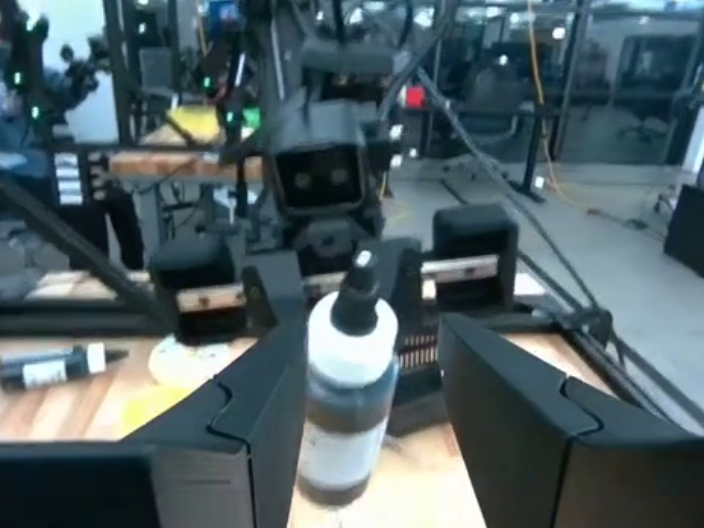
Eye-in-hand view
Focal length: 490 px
**Question:** Which is at a greater distance from the camera, pixel (210,322) or pixel (672,390)?
**Answer:** Pixel (672,390)

**Question:** Would pixel (134,90) be more than 10 feet from the camera in this shot? (yes/no)
**Answer:** No

**Question:** Distance of pixel (647,317) from the lens? Report lengths in feet. A rough figure will do. Don't use digits.
**Answer:** Eight feet

**Question:** Let me know whether pixel (147,387) is farther from the camera than 3 feet. (yes/no)
**Answer:** No

**Question:** What distance is there between pixel (210,322) and pixel (672,390)? Report lengths in feet. A rough figure will do. Don't use digits.
**Answer:** Seven feet

